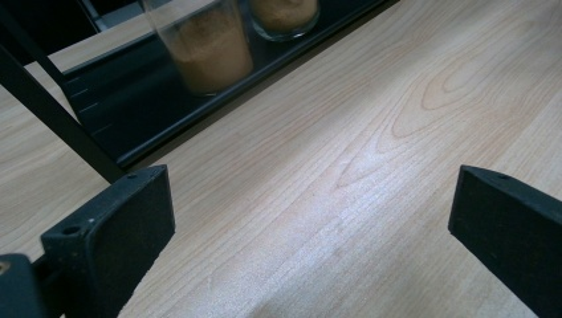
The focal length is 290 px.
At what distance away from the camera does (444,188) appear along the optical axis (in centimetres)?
16.0

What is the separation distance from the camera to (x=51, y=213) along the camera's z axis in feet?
0.668

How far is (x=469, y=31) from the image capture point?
0.858 feet

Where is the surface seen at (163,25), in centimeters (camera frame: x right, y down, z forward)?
(-9.2, -10.6, 22.6)

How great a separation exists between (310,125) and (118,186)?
159 millimetres

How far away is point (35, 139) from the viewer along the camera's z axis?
0.927 ft

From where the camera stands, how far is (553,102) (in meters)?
0.186

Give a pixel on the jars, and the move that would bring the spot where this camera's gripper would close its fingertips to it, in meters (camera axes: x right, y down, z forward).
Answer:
(207, 44), offset (-0.069, -0.101, 0.119)

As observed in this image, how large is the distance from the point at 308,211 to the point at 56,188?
198 millimetres

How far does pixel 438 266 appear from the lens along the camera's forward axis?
134mm

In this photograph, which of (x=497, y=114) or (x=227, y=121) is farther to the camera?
(x=227, y=121)

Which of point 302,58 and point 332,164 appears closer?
point 332,164

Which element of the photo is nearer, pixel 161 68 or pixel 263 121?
pixel 263 121

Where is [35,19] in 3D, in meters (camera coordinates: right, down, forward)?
(-1.253, -0.718, 1.462)

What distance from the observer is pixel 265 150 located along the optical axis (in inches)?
8.19

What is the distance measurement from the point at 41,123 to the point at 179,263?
262 millimetres

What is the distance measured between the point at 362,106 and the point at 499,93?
94 mm

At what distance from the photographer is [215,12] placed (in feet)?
0.734
